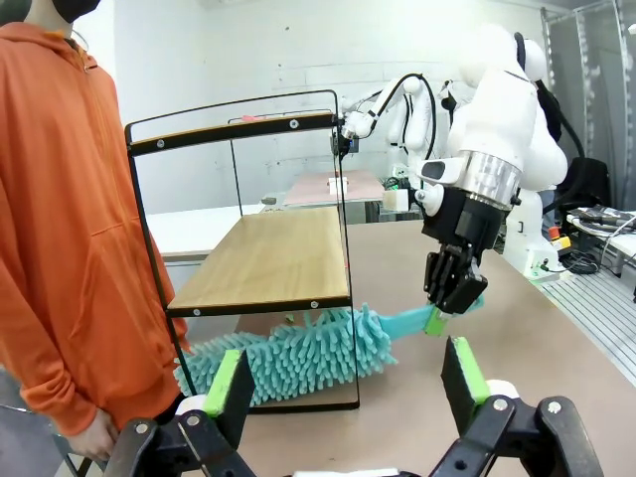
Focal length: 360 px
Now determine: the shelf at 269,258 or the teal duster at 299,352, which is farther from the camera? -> The shelf is the more distant one.
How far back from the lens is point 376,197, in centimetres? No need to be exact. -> About 197 centimetres.
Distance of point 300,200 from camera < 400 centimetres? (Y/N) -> Y
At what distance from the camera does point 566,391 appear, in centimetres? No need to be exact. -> Roughly 37 centimetres.
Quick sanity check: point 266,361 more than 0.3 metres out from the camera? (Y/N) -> Y
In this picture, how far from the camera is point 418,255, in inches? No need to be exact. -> 34 inches.
